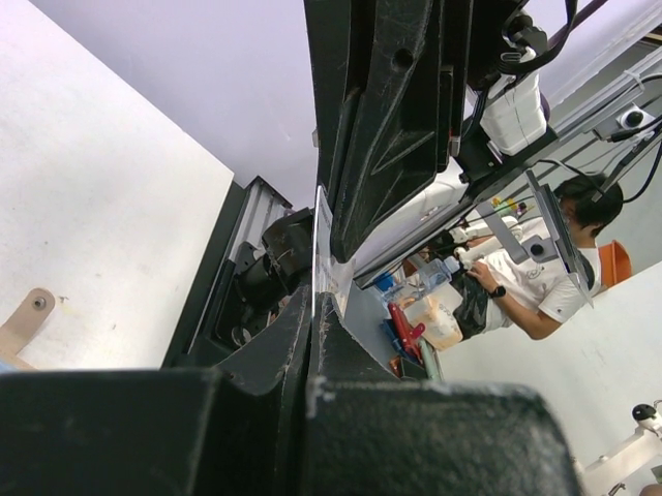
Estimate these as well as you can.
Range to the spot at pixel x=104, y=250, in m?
0.423 m
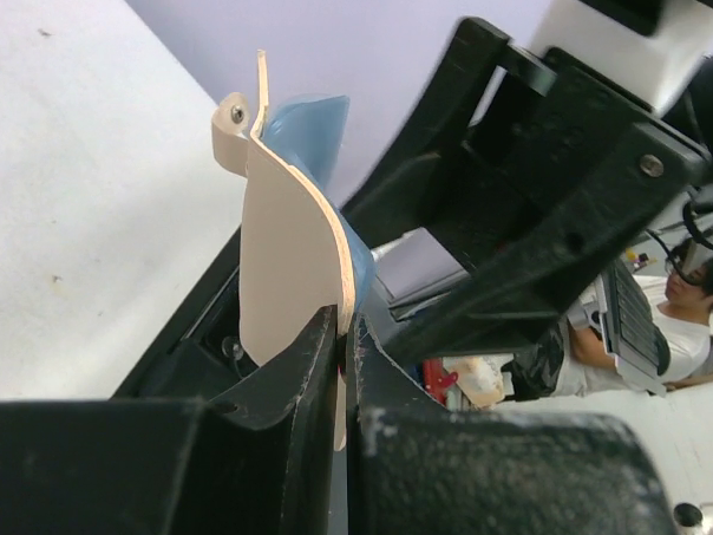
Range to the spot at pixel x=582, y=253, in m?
0.154 m
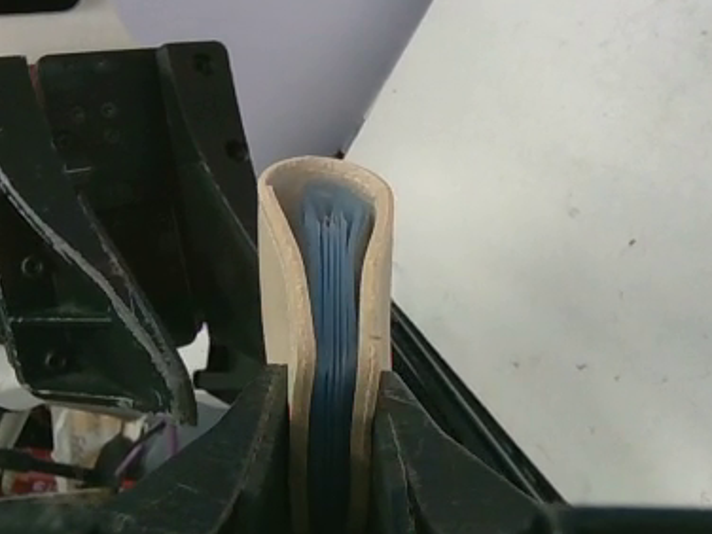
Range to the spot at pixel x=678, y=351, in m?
0.406 m
